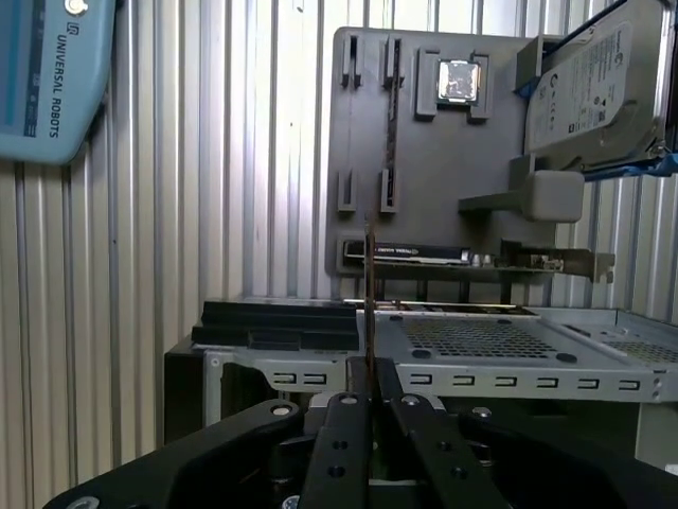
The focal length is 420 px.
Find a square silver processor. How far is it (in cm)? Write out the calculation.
Pixel: (458, 74)
Edges: (458, 60), (458, 103)
Size in the image = 103 - 60 = 43 px
Actual size ≈ 3.5 cm
Depth = focal length × actual size / size in the image = 420 × 3.5 / 43 = 34.2 cm
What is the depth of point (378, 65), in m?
0.355
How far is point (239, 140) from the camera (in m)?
0.365
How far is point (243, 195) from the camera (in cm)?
36.9
